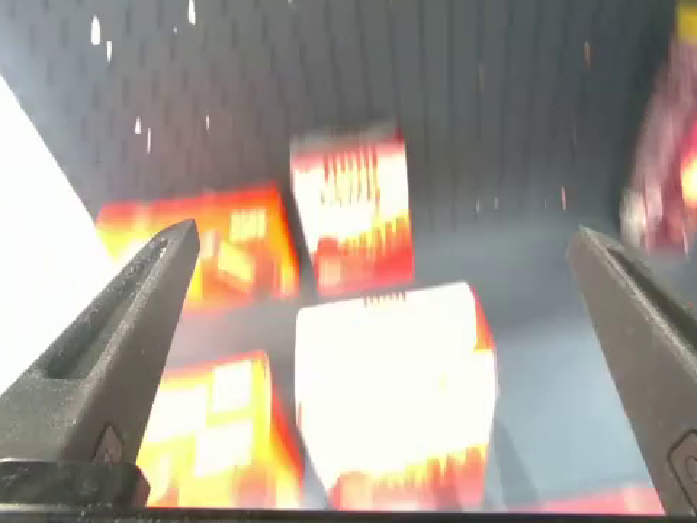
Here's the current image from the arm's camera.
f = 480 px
The spot at <206, 221> is at a depth of 44.0cm.
The spot at <357, 230> lies at roughly 44.8cm from the camera.
Looking through the camera, the spot at <243, 455> is about 28.6cm away.
The straight-line distance between the spot at <516, 430> and the spot at <238, 340> is 24.9cm.
The spot at <696, 55> sits 36.0cm from the camera.
Measured point to point, the spot at <206, 221> and the spot at <357, 230> are 13.8cm apart.
In camera coordinates, the spot at <209, 301> has a depth of 49.0cm.
Between the spot at <238, 340> and the spot at <516, 430>, the more distant from the lens is the spot at <238, 340>.
